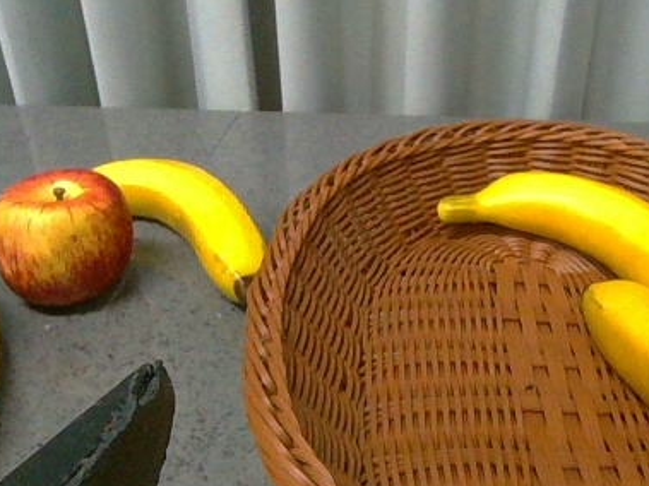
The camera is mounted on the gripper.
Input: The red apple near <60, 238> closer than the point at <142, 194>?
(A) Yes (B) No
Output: A
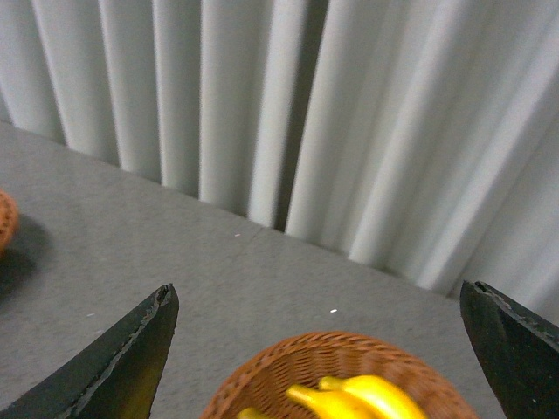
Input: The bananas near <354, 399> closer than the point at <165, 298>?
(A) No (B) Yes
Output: A
